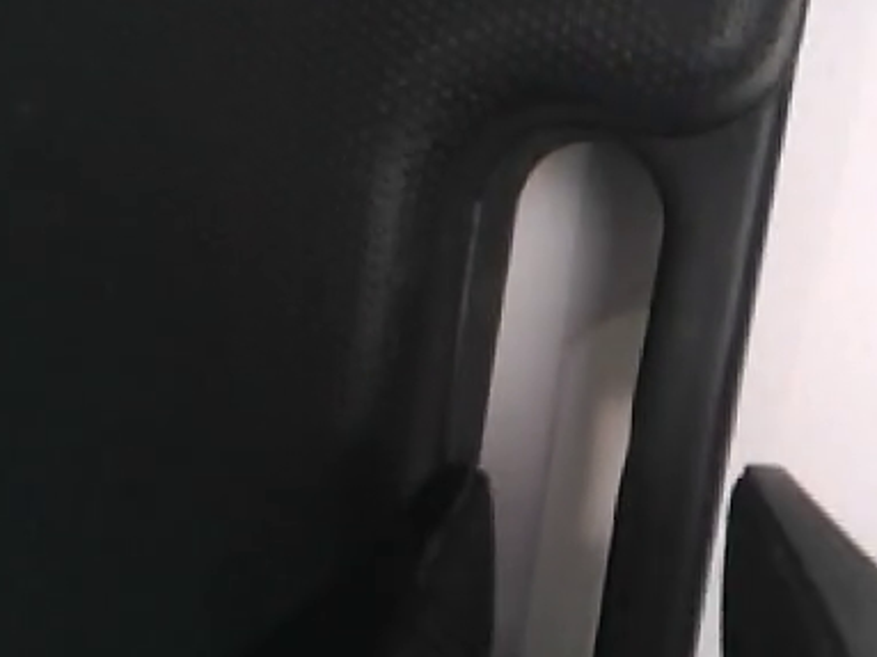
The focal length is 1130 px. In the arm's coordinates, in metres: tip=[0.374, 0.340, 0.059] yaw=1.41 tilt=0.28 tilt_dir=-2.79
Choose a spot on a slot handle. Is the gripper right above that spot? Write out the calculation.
Slot handle: pixel (578, 429)
Spot straight below the gripper: (633, 514)
Error right in the picture ≈ -0.013 m
Error up in the picture ≈ 0.003 m
Picture right, in the arm's axes = (cos(yaw), sin(yaw)) = (cos(1.41), sin(1.41)) = (0.160, 0.987)
Picture up, in the arm's axes = (-sin(yaw), cos(yaw)) = (-0.987, 0.160)
Move = error right * picture right + error up * picture up = -0.013 * (0.160, 0.987) + 0.003 * (-0.987, 0.160) = (-0.005, -0.012) m
Goal = tip + move = (0.374, 0.340) + (-0.005, -0.012) = (0.369, 0.328) m
Distance to move = sqrt((-0.005)^2 + (-0.012)^2) = 0.013 m
Lined up (within 0.02 m)? 0.013 < 0.02, so yes
